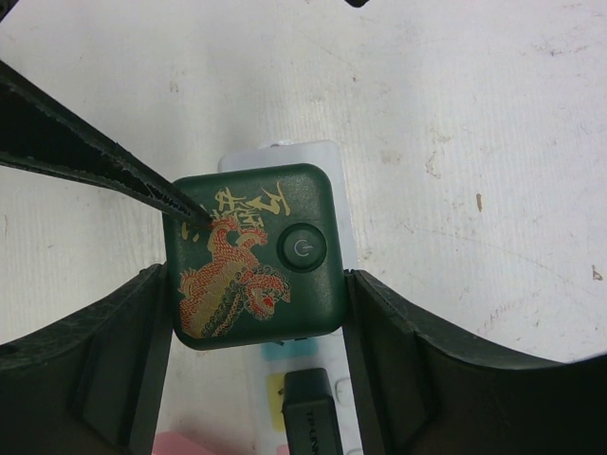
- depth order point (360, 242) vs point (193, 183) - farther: point (360, 242)
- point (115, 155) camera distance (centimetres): 8.6
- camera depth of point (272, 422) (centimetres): 24.6
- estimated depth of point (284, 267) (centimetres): 12.9
